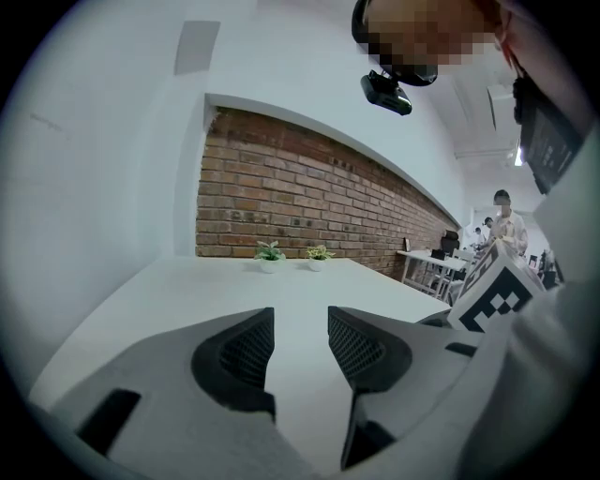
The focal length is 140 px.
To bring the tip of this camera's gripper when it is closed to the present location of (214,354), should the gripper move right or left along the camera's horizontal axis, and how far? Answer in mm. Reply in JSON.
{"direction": "left", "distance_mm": 41}

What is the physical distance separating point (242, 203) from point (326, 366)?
0.68 meters

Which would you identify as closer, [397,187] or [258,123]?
[258,123]

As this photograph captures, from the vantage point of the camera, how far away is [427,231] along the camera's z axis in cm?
161.0

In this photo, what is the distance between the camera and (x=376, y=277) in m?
0.49

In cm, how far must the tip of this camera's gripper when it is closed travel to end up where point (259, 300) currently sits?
20.7

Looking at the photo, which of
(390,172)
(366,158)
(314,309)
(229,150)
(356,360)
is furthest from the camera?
(390,172)

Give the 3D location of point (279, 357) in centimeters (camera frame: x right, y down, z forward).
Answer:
(-2.8, 15.7, 15.1)

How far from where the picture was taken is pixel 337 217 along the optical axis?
0.89m

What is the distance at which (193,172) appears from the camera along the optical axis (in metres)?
0.49

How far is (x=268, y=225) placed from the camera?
0.72 metres

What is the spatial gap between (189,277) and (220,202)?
0.41 meters

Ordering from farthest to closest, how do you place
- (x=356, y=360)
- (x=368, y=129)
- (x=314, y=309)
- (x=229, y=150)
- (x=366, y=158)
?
1. (x=366, y=158)
2. (x=368, y=129)
3. (x=229, y=150)
4. (x=314, y=309)
5. (x=356, y=360)

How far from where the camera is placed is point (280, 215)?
0.73m

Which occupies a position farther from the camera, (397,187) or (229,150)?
(397,187)

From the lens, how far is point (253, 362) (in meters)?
0.06

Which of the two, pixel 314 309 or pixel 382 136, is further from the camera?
pixel 382 136

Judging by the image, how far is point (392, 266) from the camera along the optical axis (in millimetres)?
1285

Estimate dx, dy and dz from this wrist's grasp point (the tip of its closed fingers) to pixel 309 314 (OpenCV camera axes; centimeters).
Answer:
(0.8, 9.5, 14.4)

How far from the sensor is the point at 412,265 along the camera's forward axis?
1.22 metres

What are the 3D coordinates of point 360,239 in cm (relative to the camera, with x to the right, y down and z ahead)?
(44.5, 0.7, 101.1)

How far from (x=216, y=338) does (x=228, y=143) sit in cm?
78.3

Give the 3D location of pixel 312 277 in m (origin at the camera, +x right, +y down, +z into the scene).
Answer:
(0.035, 0.123, 0.425)

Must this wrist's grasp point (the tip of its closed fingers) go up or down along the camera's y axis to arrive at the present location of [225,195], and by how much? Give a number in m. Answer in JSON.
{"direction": "up", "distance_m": 0.258}

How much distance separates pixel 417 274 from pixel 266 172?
1651 mm

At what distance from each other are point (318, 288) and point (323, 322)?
13.3 cm

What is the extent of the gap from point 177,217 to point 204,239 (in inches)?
8.22
